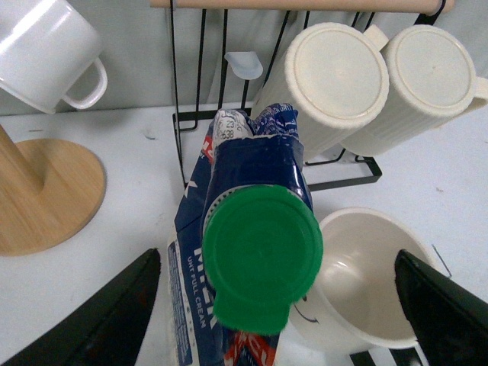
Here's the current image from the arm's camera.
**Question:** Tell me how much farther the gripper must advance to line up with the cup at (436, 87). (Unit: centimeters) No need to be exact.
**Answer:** 14 cm

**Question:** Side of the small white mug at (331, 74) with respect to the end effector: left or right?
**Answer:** right

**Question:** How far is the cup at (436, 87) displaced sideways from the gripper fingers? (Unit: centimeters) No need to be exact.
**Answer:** right: 13 cm

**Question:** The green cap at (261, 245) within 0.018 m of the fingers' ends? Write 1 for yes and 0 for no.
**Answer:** 0

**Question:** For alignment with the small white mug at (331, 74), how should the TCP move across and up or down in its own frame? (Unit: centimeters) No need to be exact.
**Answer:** right: 5 cm, up: 4 cm

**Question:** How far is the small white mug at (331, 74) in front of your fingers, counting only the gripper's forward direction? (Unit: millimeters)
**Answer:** 128 mm

